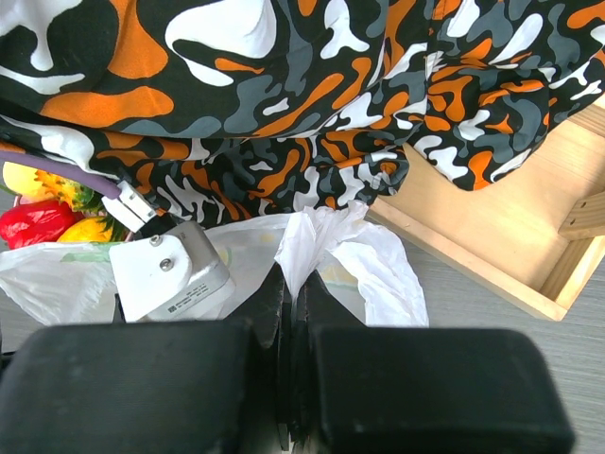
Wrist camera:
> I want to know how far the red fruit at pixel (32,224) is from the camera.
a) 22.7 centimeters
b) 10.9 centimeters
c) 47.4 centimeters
c
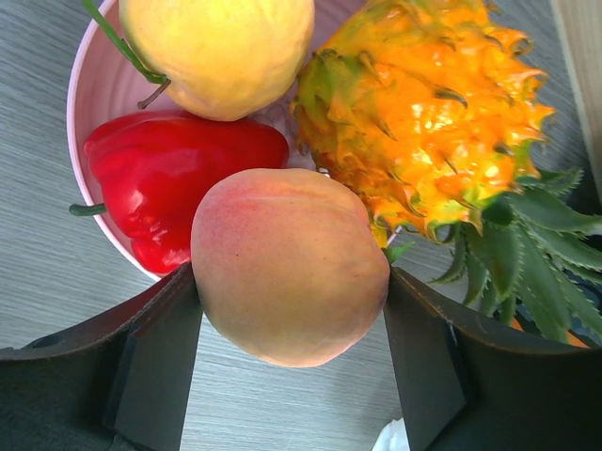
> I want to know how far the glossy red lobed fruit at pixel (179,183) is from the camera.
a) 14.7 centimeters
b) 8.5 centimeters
a
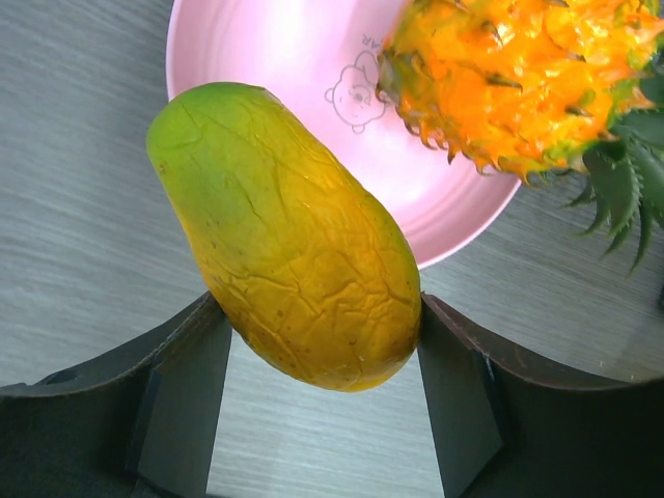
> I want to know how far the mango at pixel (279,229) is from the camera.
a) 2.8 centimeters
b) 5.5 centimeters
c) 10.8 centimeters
c
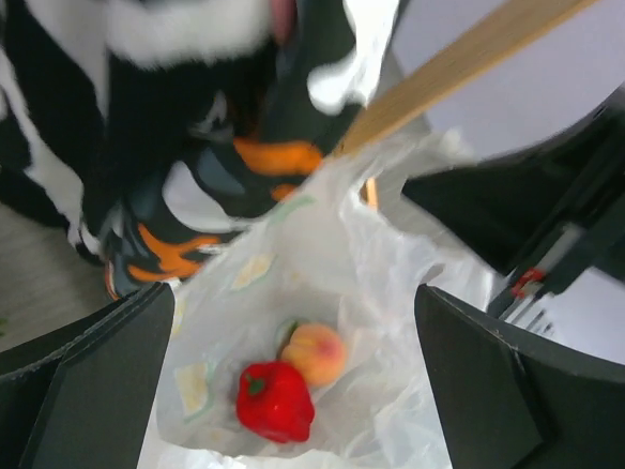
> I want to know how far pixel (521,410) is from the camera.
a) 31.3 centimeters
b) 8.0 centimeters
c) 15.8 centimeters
b
